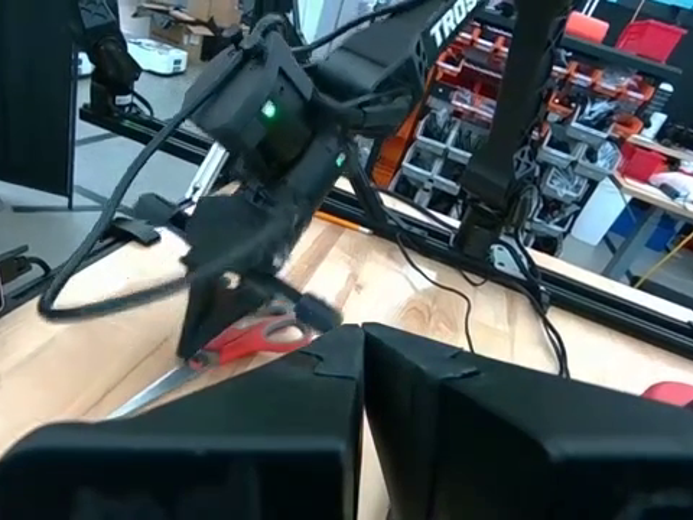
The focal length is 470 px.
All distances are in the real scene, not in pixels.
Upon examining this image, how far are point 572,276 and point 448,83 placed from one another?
166.9 centimetres

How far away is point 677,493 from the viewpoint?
4.2cm

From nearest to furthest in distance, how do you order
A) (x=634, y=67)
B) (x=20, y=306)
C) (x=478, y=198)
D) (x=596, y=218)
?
(x=20, y=306)
(x=478, y=198)
(x=634, y=67)
(x=596, y=218)

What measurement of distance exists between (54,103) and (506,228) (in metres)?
1.839

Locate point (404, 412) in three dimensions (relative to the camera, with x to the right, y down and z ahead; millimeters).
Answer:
(9, 25, 76)

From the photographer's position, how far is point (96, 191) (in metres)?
2.154

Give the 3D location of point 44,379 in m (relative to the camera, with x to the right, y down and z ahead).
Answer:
(-0.213, 0.084, 0.312)

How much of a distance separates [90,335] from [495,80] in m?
2.067

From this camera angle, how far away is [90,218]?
1940 mm

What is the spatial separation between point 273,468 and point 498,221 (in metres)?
0.640

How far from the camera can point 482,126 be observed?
7.021 ft

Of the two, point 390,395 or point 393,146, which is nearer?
point 390,395

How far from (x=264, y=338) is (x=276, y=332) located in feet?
0.036

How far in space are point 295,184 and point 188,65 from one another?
433.4cm

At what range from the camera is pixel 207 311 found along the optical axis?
35.8cm

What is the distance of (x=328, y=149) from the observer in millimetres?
349

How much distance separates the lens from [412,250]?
669 millimetres

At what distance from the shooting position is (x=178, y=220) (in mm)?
361

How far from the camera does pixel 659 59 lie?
1.908m

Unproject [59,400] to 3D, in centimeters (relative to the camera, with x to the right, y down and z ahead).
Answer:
(-19.5, 9.6, 30.2)

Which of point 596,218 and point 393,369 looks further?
point 596,218

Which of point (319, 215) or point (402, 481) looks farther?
point (319, 215)

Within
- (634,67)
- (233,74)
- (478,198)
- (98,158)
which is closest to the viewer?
(233,74)
